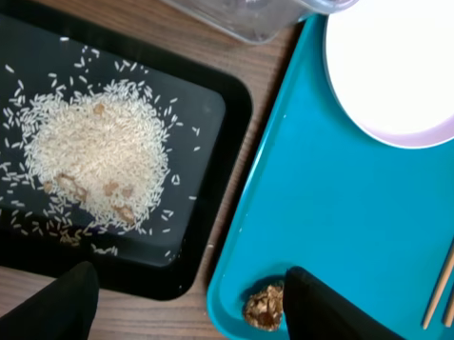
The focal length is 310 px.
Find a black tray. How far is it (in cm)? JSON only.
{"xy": [148, 273], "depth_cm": 27.5}
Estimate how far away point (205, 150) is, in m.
0.27
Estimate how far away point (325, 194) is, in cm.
29.7
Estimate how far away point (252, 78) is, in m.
0.27
